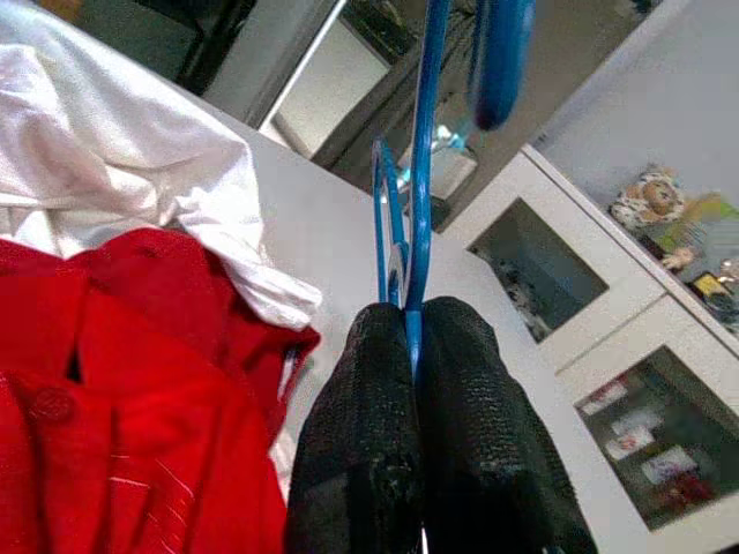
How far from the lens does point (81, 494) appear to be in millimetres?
128

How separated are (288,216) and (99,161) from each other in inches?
9.14

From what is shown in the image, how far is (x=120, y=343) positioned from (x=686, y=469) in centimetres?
105.7

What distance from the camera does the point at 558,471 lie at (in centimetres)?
6.0

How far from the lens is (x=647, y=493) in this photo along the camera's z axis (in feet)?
2.951

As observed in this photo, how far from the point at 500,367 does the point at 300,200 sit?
472 mm

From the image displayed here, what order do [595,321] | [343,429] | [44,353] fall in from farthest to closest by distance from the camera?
[595,321], [44,353], [343,429]

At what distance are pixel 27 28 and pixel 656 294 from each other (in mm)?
931

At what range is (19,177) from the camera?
0.235 meters

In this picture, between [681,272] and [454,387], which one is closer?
[454,387]

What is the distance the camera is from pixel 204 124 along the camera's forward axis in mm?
278

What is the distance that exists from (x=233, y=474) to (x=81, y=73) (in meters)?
0.205

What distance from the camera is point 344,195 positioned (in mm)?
626

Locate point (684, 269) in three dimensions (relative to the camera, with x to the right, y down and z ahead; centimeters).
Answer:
(69.8, -0.9, 102.4)

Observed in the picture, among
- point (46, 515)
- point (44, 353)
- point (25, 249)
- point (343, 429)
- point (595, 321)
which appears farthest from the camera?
point (595, 321)

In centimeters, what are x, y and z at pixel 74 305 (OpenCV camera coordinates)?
(-11.5, 1.2, 18.2)

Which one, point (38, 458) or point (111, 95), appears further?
point (111, 95)

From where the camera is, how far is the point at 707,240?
3.335 feet

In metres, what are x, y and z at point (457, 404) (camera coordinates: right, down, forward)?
(0.012, 0.018, 0.065)

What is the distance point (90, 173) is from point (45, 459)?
0.577 ft

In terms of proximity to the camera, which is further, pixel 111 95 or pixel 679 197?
pixel 679 197

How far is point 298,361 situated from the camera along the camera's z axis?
31.0 cm

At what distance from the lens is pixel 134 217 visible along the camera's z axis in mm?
284
